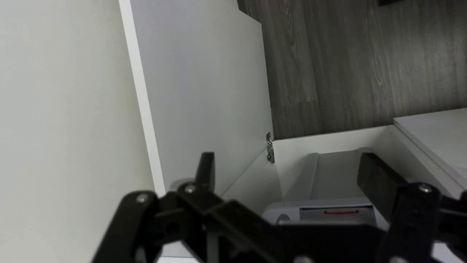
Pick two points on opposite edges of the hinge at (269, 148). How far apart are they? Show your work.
Physical span ≈ 11.5 cm
Endpoints: (268, 132), (271, 162)
Apparent span = √((271 - 268)² + (162 - 132)²) = 30 px
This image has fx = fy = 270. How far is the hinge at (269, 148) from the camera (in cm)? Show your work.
Depth = focal length · physical span / apparent span = 270 · 11.5 / 30 = 103.5 cm
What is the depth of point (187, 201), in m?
0.11
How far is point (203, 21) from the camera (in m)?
0.58
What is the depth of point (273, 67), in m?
1.19
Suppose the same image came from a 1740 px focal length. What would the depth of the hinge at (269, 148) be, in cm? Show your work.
Depth = focal length · physical span / apparent span = 1740 · 11.5 / 30 = 667.0 cm
